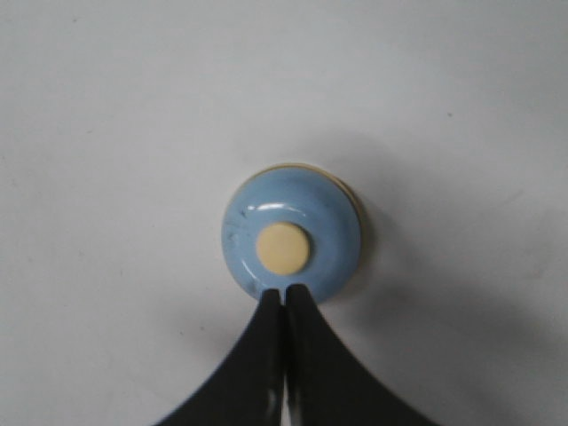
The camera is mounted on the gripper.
### Need depth of the spot at pixel (x=545, y=295) from the camera.
approximately 19.6 centimetres

### How far is the spot at pixel (x=290, y=227) from me, looking through this camera?
approximately 16.3 centimetres

### What's the camera's distance to the spot at pixel (x=65, y=79)?
approximately 21.2 centimetres

### How far does the spot at pixel (x=206, y=261) lie from the point of view of this shot?
approximately 20.9 centimetres

### For the spot at pixel (x=305, y=280) and the spot at pixel (x=385, y=303), whose distance to the camera is larger?
the spot at pixel (x=385, y=303)

